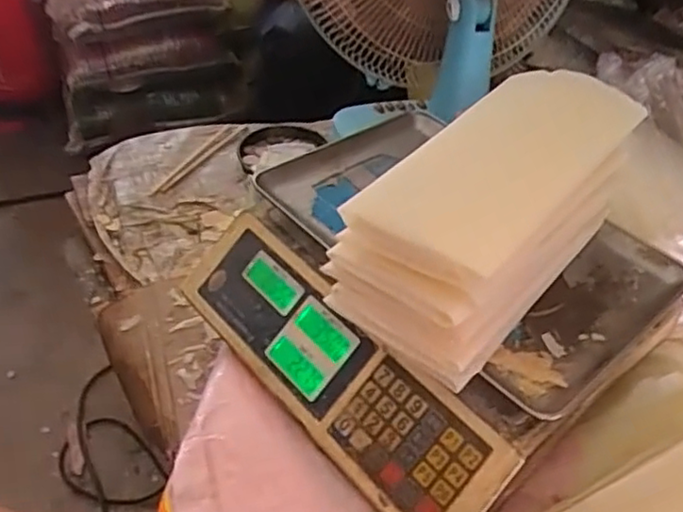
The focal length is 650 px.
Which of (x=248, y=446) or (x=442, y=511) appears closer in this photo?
(x=442, y=511)

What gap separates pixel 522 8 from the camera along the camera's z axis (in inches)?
35.82

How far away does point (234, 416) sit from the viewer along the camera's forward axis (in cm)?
53.6

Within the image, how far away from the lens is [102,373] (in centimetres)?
120.5

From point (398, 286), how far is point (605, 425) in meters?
0.246

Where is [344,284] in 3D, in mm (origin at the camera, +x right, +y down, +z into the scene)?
(3, 21, 489)

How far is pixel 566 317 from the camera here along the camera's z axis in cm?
51.7

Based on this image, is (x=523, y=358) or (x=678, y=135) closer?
(x=523, y=358)

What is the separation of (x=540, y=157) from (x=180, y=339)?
406mm

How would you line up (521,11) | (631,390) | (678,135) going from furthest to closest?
(521,11)
(678,135)
(631,390)

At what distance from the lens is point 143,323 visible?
27.89 inches

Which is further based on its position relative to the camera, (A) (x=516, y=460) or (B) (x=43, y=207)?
(B) (x=43, y=207)

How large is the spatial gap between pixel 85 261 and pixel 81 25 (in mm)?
987

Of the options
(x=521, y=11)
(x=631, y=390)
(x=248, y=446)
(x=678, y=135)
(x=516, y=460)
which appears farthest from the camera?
(x=521, y=11)

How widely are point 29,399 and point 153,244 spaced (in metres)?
0.573

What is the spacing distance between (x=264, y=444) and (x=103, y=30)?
1.408 metres

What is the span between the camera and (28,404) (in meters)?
1.193

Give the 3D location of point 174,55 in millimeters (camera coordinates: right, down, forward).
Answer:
(-435, -527, 1710)

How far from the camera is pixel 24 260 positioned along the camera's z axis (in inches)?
55.10

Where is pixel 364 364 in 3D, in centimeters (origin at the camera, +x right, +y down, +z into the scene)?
(1.9, 8.6, 52.0)

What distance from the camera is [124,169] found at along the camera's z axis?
934mm

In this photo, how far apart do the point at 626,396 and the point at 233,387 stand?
0.346 metres

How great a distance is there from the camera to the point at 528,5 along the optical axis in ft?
3.006
